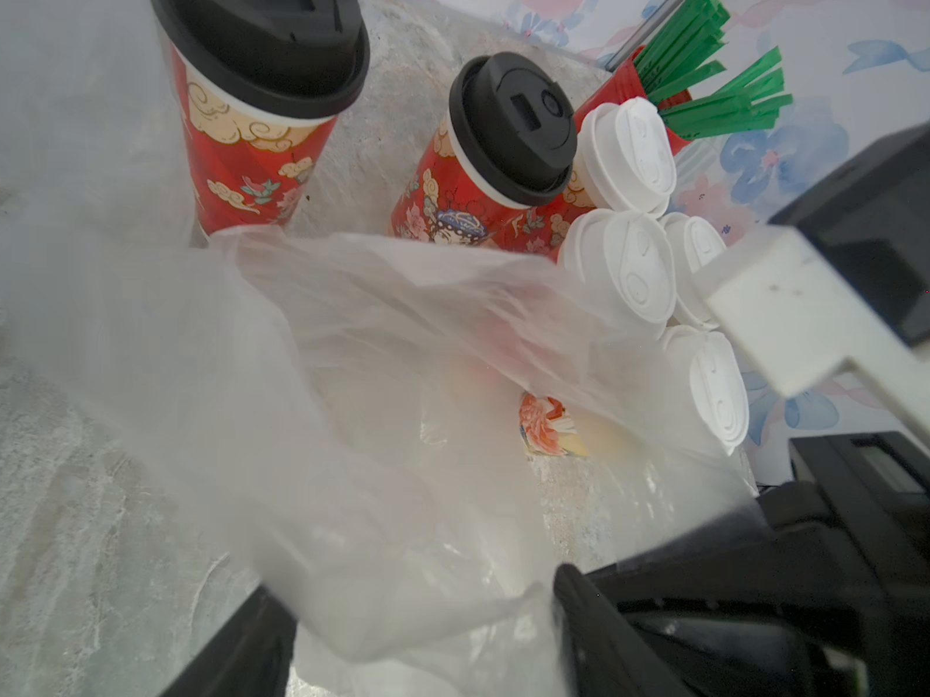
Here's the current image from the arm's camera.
Q: Teleop here, how wide is the white-lidded cup near column 617, row 254 so I can set the jaws, in mm? A rough figure will do. Just the number.
A: 77
Q: How far does the camera sit from the white-lidded cup near column 617, row 254, in mm? A rough figure will do. Just the number.
A: 227
